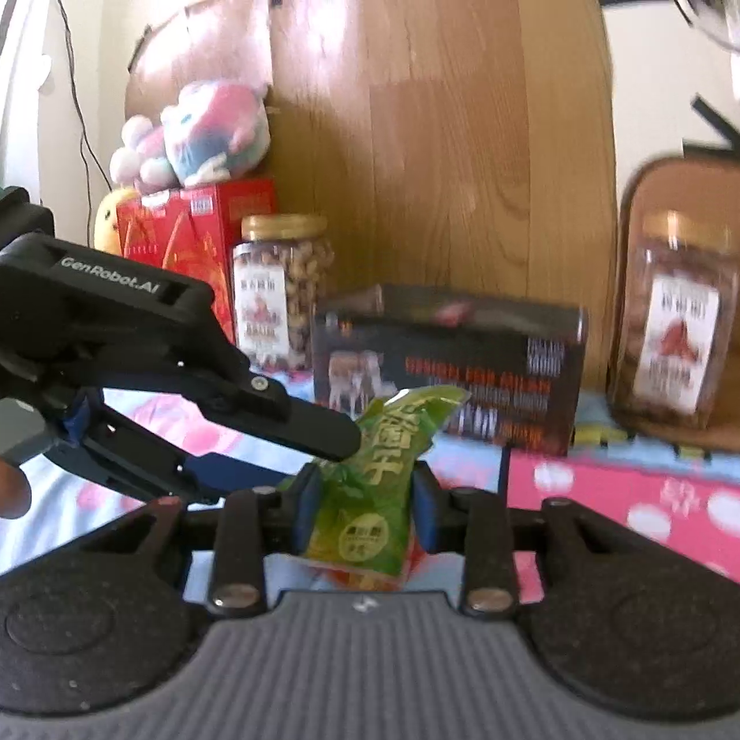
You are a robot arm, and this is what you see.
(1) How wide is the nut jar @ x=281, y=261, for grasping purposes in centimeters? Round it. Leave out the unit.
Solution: 9
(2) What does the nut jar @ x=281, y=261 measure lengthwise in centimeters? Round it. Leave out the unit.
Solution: 15
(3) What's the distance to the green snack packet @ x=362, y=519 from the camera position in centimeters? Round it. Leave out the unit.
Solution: 12
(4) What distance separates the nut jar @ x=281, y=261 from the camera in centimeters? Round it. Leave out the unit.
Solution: 39
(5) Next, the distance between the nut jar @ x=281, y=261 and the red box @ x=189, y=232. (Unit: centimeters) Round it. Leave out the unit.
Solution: 13
